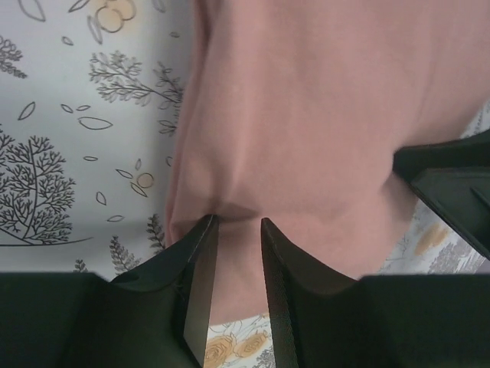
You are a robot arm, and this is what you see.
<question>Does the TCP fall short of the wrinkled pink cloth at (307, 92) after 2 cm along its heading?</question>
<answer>yes</answer>
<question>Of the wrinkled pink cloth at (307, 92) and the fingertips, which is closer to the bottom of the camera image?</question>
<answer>the fingertips</answer>
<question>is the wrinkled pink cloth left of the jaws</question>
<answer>no</answer>
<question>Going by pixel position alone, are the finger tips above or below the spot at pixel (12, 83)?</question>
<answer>below</answer>
